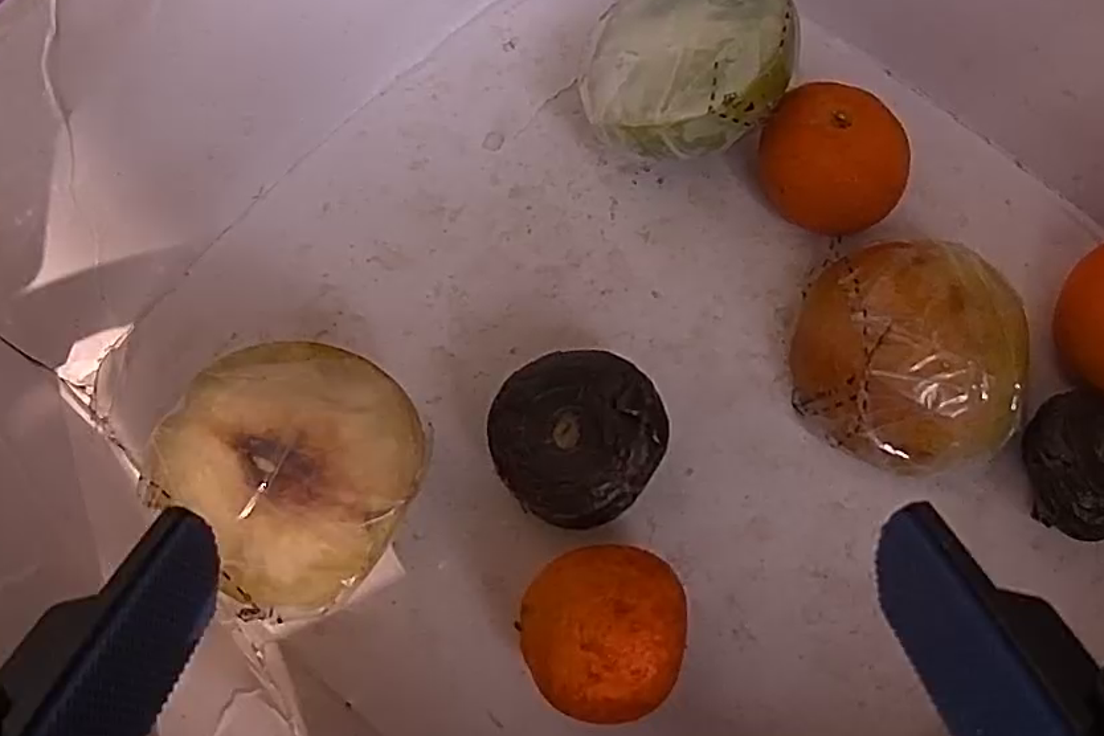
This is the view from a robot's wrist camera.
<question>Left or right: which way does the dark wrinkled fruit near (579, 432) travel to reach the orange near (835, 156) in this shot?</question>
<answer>right</answer>
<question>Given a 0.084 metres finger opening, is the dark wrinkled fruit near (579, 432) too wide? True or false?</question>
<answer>false</answer>
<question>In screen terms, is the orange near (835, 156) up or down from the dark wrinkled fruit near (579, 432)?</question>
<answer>up</answer>
